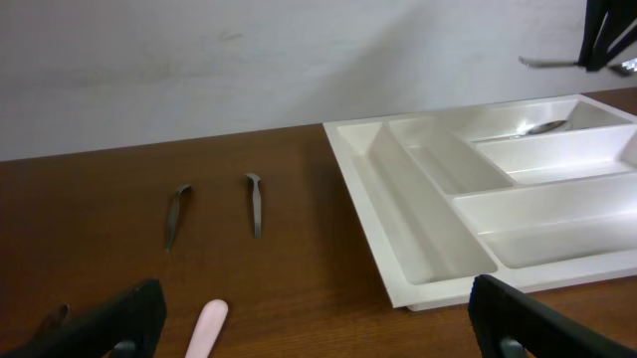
[INFO] TCP correction for the pink handle at (x=213, y=314): left by 9.0 cm, then down by 15.2 cm
[INFO] end effector to the pink handle at (x=213, y=314) axial: 12.5 cm
